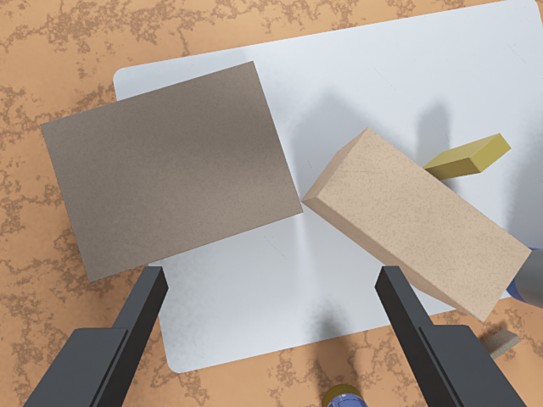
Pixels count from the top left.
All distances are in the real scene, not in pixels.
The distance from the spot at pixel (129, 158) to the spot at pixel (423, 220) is 9.8 inches.
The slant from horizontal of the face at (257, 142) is 0 degrees.
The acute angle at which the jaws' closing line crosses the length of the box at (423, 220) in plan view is 37 degrees.
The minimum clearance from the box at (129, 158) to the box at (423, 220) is 0.4 inches.
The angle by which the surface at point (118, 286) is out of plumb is 90 degrees.
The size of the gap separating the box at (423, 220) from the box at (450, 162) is 1.3 inches.
